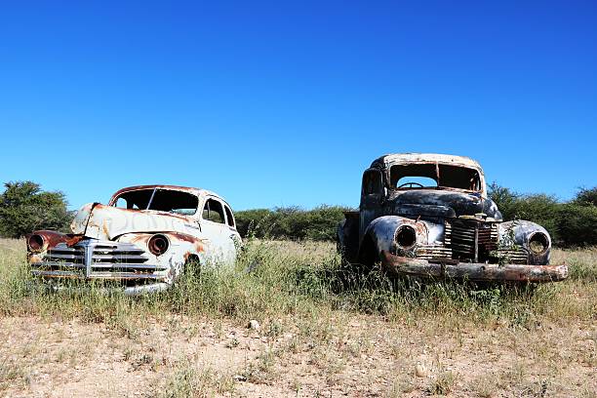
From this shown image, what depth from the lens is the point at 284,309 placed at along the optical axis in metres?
5.84

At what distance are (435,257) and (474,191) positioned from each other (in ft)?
6.34

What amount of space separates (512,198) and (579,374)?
17.2m

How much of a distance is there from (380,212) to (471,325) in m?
2.46

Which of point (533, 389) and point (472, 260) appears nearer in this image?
point (533, 389)

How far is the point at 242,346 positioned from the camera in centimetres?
466

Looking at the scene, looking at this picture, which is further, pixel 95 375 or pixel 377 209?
pixel 377 209

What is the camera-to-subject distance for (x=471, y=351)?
477 centimetres

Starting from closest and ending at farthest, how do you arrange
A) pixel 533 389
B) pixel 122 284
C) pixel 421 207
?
pixel 533 389
pixel 122 284
pixel 421 207

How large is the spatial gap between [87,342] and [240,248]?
4.16 metres

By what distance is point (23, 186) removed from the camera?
25422 millimetres

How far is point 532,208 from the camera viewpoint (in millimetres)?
19438

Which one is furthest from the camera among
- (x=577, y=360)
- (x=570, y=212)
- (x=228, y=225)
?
(x=570, y=212)

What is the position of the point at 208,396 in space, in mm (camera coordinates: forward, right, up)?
(3344, -587, -1286)

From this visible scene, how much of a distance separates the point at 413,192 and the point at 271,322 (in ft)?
9.86

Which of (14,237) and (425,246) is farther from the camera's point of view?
(14,237)

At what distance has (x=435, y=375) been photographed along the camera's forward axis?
158 inches

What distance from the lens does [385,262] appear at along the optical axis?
601 cm

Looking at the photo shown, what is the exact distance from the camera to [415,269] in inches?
233

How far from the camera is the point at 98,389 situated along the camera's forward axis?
3535 mm

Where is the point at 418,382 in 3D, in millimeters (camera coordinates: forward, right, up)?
(3865, 907, -1384)

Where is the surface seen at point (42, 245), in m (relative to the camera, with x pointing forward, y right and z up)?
(6.39, -3.19, -0.58)

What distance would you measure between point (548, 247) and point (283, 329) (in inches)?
149
